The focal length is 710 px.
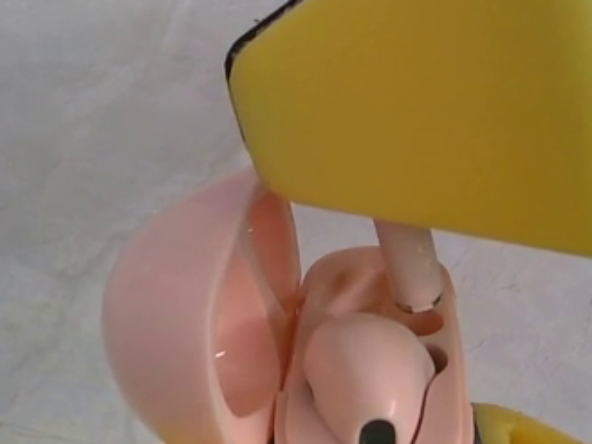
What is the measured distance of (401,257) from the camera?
0.277 feet

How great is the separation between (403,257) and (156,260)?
29 millimetres

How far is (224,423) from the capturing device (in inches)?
2.54

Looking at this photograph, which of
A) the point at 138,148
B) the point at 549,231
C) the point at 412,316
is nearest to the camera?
the point at 549,231

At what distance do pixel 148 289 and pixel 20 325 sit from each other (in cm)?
21.1

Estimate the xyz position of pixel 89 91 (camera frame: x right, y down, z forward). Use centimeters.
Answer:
(-10.0, -6.4, 35.7)

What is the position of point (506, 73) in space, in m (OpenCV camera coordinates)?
(0.016, -0.011, 0.051)

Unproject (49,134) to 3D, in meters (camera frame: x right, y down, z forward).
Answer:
(-0.109, -0.039, 0.327)

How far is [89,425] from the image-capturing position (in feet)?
0.814

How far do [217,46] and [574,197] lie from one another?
1.315 ft

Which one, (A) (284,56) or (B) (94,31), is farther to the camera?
(B) (94,31)

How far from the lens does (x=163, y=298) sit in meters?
0.067

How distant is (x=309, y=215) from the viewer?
366 millimetres

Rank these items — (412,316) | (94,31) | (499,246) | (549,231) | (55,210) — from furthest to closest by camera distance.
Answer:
(499,246) > (94,31) > (55,210) > (412,316) > (549,231)

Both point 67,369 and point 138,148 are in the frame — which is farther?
point 138,148

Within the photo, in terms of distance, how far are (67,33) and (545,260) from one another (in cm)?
30.5

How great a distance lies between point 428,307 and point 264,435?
27 mm

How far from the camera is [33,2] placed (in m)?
0.385

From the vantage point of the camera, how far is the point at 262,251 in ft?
0.280

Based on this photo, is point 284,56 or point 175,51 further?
point 175,51

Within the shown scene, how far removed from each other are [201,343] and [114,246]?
247 mm

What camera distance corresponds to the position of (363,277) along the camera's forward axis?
3.66 inches

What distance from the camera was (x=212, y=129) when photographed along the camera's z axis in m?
0.378
